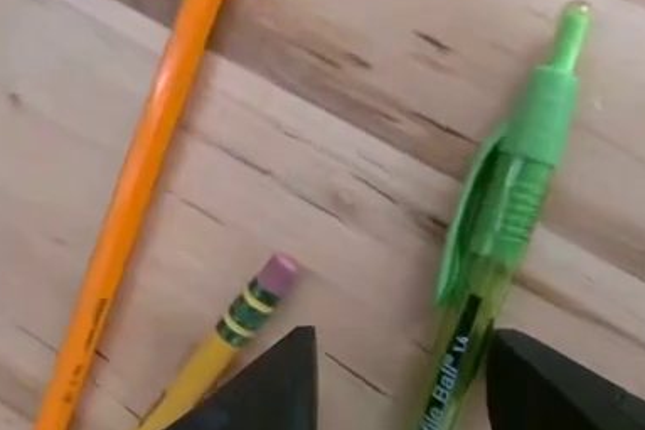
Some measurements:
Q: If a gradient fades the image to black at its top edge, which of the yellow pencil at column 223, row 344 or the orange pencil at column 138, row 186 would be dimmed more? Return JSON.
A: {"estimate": "the orange pencil"}
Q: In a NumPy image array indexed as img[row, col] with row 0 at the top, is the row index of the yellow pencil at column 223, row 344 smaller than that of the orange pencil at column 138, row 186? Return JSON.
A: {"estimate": "no"}
